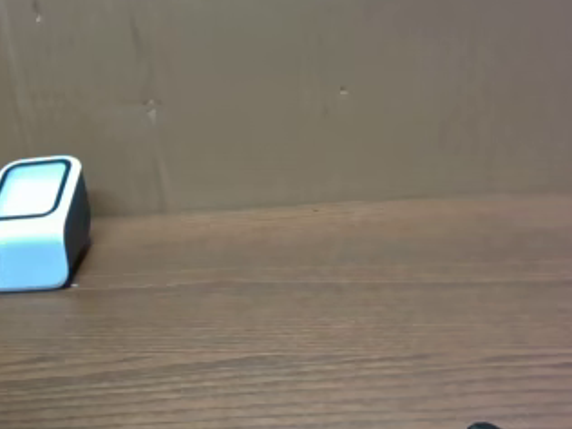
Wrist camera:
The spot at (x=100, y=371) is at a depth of 15 inches.
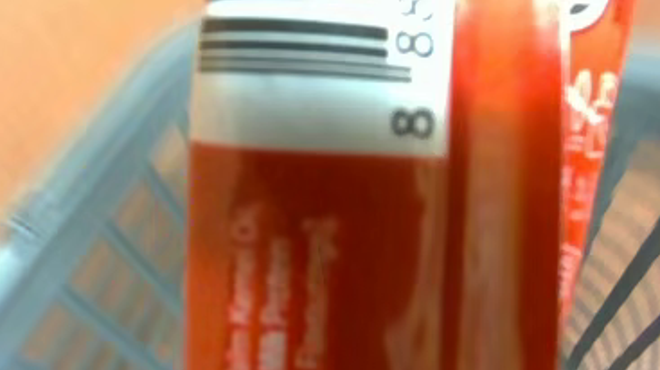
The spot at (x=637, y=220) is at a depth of 12 inches.
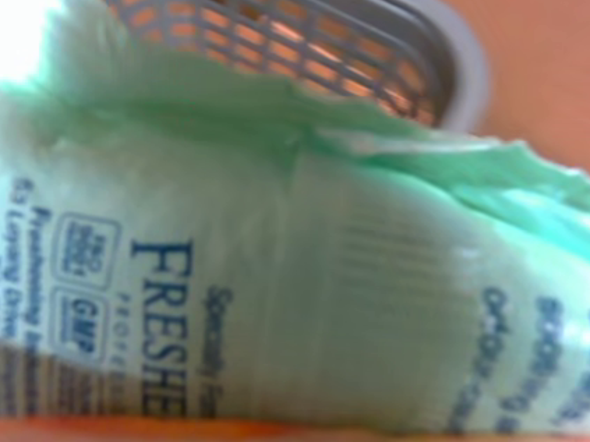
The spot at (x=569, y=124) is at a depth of 20 inches.
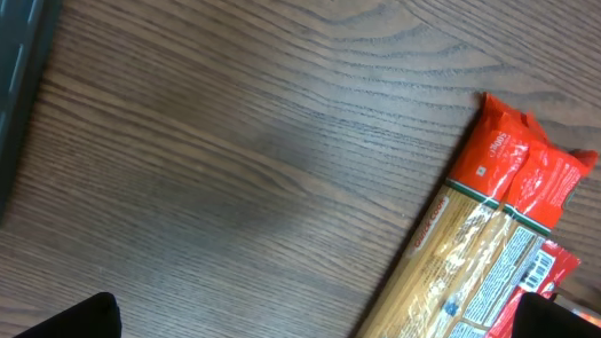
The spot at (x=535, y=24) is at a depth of 10 inches.
